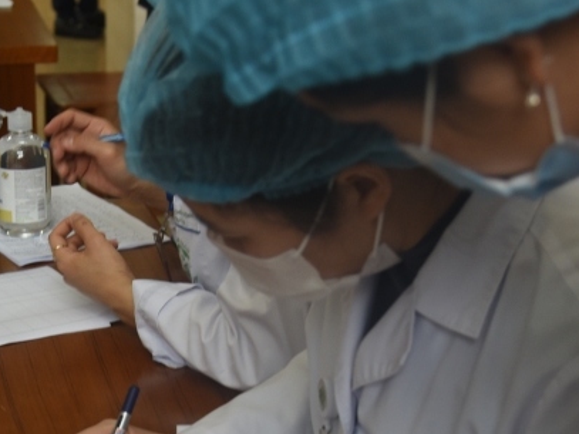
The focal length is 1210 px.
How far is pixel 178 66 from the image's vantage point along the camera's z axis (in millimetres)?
965

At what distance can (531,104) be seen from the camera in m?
0.67

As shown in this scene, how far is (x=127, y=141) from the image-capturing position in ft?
3.50

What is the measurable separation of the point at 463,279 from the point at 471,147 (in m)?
0.36

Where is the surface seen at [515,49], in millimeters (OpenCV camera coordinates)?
(115, -87, 650)

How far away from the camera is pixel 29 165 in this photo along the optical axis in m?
1.83

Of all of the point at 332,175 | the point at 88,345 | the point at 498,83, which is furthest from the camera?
the point at 88,345

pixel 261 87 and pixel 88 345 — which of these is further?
pixel 88 345

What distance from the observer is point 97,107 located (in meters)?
3.55

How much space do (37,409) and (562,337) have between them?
0.63m

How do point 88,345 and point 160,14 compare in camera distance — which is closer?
point 160,14

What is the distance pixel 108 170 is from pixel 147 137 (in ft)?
2.94

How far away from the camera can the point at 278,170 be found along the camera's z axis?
3.10 ft

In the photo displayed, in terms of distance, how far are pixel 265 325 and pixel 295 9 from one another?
837mm

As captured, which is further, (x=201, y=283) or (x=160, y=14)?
(x=201, y=283)

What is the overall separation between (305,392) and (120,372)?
26cm

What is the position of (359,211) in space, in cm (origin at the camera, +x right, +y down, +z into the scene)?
(6, 0, 105)

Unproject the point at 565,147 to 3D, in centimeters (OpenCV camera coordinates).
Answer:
(15, -4, 70)

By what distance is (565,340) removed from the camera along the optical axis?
0.99 m

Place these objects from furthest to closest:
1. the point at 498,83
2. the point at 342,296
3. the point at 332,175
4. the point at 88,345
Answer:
the point at 88,345, the point at 342,296, the point at 332,175, the point at 498,83

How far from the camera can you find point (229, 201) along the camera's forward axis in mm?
1019

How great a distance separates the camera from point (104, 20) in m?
7.60

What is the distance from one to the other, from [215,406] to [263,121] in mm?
581
